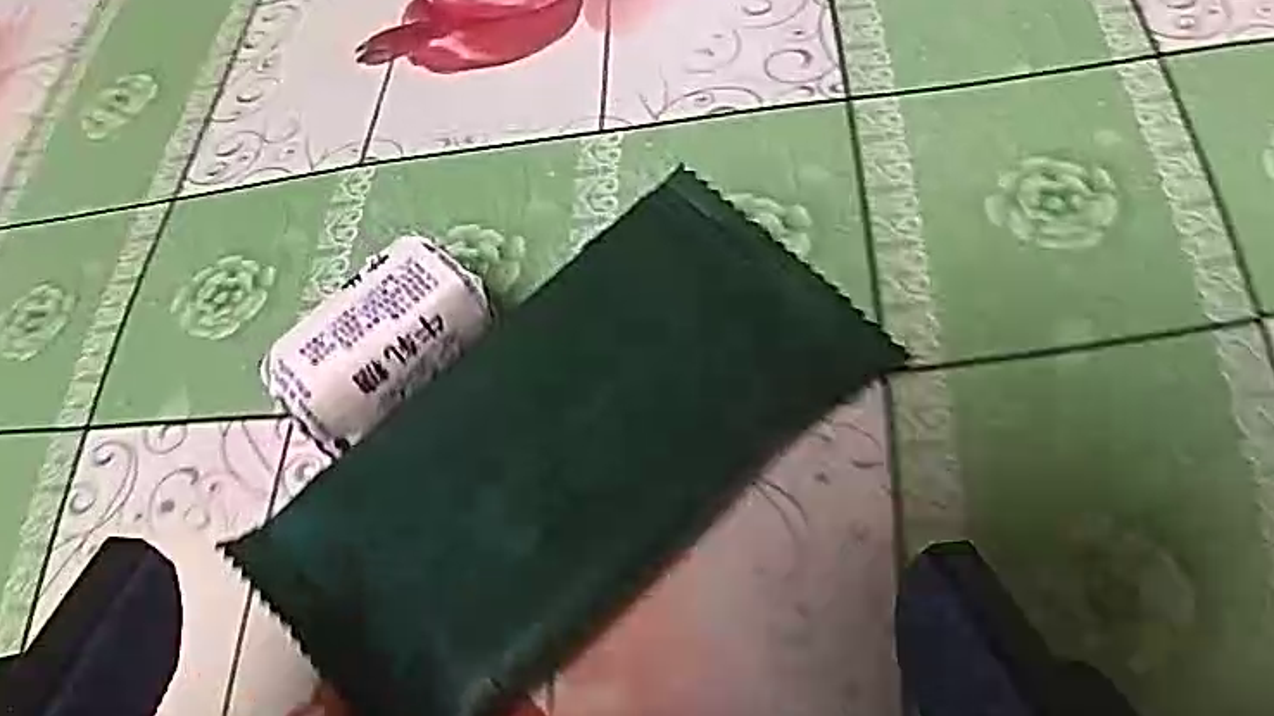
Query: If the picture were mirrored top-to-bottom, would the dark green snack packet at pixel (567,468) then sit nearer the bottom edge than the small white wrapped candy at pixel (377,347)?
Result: no
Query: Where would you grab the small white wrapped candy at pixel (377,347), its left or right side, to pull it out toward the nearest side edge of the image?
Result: left
